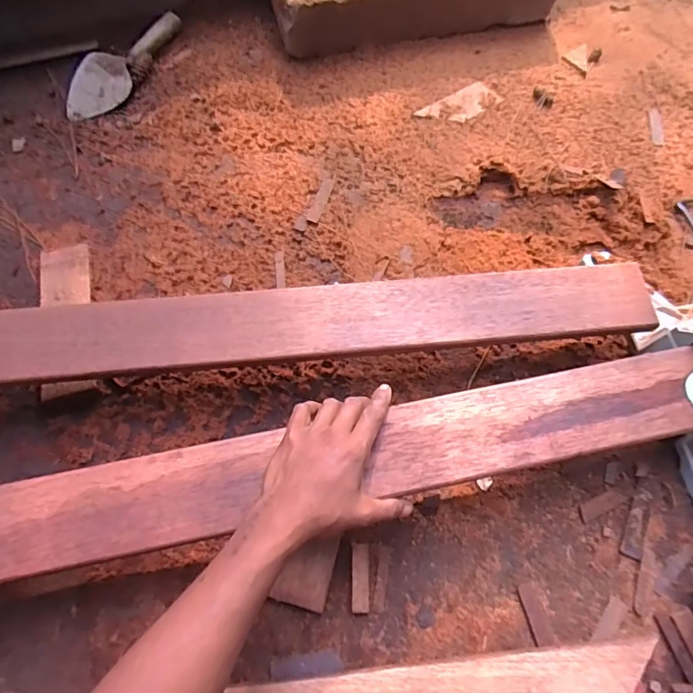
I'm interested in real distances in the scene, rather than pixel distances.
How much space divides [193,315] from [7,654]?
39.4 centimetres

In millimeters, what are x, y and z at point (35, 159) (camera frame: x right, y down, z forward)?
(-468, -282, 747)

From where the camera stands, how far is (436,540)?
532 mm

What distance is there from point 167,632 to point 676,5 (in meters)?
1.294

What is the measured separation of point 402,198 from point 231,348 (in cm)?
35.4

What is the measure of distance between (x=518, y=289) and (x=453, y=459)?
22.1cm

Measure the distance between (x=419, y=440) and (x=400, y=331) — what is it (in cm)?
12.8

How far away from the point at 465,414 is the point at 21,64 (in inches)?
34.00

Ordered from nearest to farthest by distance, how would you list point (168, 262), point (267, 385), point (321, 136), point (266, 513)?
1. point (266, 513)
2. point (267, 385)
3. point (168, 262)
4. point (321, 136)

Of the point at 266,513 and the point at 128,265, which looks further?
the point at 128,265

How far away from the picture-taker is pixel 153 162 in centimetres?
75.0

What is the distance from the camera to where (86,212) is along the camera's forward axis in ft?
2.355

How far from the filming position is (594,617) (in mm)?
499

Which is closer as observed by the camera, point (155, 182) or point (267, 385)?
point (267, 385)

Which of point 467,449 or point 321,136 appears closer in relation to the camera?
point 467,449

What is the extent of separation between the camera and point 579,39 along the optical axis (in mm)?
862

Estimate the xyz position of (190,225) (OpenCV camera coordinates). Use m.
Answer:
(-0.226, -0.177, 0.709)

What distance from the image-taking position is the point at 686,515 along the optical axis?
1.719 feet

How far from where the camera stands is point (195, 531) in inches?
18.14

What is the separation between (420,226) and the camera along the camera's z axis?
27.01 inches

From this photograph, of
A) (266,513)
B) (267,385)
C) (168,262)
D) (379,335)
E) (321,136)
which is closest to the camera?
(266,513)

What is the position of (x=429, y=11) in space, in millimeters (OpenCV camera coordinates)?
(142, -568, 803)

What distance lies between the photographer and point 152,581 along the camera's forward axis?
0.534 meters
